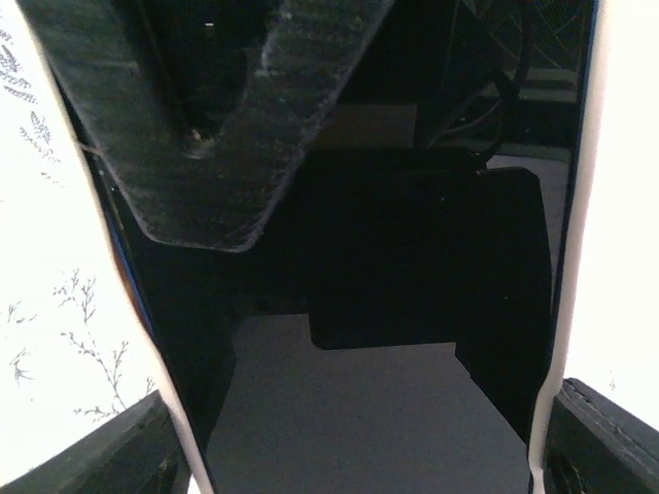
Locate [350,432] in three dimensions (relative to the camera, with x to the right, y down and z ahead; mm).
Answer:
(4, 35, 84)

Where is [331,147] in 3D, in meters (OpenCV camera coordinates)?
(0.000, -0.015, 0.068)

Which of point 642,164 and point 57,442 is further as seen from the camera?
point 642,164

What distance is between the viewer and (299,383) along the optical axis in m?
0.080

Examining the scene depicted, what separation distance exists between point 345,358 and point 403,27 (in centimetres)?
5.4

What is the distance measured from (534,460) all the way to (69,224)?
0.184 meters

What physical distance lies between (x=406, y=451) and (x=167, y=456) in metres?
0.044

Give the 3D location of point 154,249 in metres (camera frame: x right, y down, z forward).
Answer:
(-0.027, 0.000, 0.071)

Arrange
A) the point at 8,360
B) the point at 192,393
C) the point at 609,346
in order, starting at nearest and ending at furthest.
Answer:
1. the point at 192,393
2. the point at 8,360
3. the point at 609,346

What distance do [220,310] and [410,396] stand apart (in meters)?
0.038

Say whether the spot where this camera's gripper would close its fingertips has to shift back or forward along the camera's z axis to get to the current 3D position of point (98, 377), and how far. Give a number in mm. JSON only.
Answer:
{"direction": "forward", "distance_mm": 90}

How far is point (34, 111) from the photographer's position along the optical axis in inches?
7.19

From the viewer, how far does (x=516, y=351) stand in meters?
0.077

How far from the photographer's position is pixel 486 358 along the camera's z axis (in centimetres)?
7.8

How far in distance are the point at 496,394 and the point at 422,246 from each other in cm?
3.3

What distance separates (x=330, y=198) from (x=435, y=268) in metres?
0.021

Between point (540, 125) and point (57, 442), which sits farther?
point (57, 442)

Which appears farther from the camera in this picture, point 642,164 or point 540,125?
point 642,164

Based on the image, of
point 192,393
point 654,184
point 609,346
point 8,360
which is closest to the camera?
point 192,393

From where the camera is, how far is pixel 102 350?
0.613 feet

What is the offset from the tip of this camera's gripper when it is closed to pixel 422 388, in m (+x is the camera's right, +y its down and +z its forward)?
(0.009, -0.009, -0.014)

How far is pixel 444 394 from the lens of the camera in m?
0.081

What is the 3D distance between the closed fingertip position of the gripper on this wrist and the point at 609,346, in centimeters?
41.5

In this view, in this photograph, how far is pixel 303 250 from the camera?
7.2cm

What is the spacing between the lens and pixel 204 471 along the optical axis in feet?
0.278

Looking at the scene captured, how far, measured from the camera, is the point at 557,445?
66mm

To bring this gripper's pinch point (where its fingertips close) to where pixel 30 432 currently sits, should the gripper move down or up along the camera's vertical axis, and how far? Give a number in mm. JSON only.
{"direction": "down", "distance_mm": 35}
